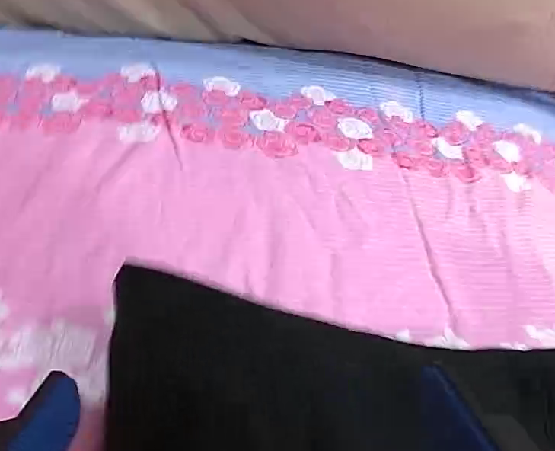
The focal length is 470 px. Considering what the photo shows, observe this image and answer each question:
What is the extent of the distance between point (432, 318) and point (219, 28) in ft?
1.290

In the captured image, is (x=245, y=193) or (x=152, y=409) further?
(x=245, y=193)

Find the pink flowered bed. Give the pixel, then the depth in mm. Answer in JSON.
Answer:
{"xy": [23, 232], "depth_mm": 280}

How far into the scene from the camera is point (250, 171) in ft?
1.228

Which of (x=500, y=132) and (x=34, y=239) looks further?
(x=500, y=132)

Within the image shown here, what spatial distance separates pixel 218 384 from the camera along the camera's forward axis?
202mm

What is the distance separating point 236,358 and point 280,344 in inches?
0.91

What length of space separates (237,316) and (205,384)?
4.1cm

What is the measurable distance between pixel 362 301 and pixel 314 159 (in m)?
0.152

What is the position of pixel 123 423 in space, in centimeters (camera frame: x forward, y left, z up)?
(18.5, 6.7, -8.7)

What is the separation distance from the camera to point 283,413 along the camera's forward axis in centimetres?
19.6

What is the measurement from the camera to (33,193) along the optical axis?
308mm

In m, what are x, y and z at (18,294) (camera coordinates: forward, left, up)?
(0.245, 0.153, -0.040)

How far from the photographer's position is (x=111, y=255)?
28.3 centimetres

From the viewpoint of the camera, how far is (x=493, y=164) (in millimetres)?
471

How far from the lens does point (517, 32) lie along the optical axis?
18.16 inches

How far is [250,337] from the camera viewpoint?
0.728ft

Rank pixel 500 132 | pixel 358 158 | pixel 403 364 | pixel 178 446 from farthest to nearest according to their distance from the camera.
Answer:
pixel 500 132 > pixel 358 158 > pixel 403 364 > pixel 178 446
